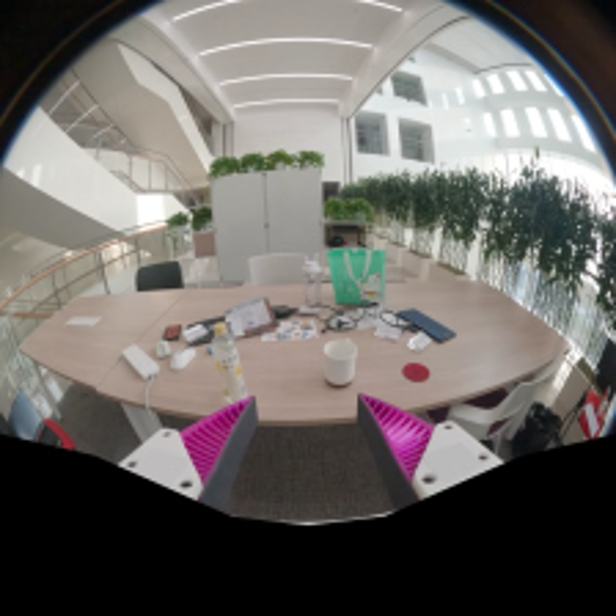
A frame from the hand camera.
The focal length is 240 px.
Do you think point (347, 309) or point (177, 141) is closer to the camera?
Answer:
point (347, 309)
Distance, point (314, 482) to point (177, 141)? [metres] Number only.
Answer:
7.735
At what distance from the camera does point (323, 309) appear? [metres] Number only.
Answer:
1.095
